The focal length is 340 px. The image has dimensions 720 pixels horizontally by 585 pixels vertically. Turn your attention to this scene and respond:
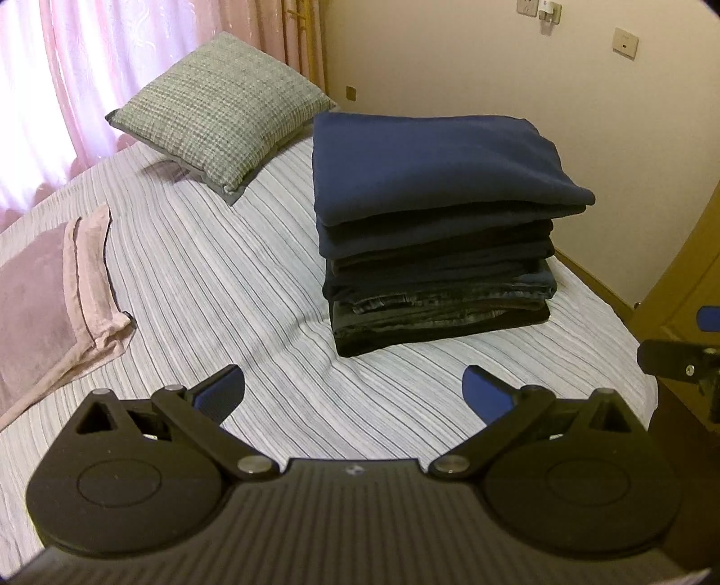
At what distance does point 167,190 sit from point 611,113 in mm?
1422

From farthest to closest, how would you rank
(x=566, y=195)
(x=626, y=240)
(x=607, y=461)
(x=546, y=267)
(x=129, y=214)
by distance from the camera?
(x=626, y=240), (x=129, y=214), (x=546, y=267), (x=566, y=195), (x=607, y=461)

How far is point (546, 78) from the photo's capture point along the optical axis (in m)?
0.937

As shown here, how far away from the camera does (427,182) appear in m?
0.339

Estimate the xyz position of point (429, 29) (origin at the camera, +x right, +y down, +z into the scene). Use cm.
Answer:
(32.6, -117.0, 113.8)

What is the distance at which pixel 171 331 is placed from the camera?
49.3 centimetres

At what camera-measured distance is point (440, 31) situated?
1.110 metres

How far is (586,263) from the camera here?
4.119 feet

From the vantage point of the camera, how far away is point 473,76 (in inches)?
45.66

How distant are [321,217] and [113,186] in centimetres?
77.5

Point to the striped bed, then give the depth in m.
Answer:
[216, 288], 0.541 m

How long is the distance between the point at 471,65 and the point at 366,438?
1.433 metres

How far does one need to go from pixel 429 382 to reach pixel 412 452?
0.102 metres

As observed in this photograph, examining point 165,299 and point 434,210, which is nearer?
point 434,210

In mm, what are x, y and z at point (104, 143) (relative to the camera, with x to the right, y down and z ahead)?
(-1107, -663, 1085)

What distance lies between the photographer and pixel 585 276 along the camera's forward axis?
4.196 feet

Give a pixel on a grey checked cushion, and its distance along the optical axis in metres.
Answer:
[221,108], 0.596 metres

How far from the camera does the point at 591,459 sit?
0.053 meters

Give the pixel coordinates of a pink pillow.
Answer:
[50,306]

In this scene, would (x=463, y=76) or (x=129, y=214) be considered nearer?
(x=129, y=214)
